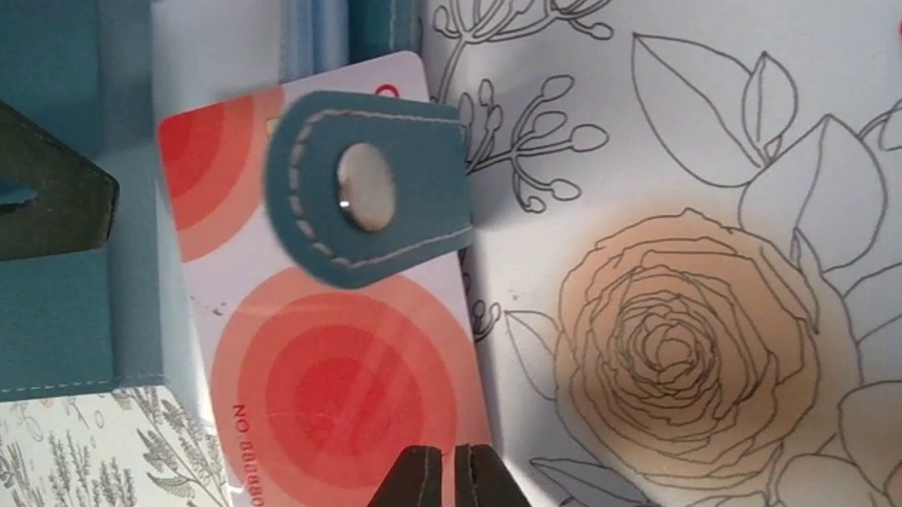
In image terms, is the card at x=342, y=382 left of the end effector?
yes
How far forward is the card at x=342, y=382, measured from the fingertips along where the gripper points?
18 mm
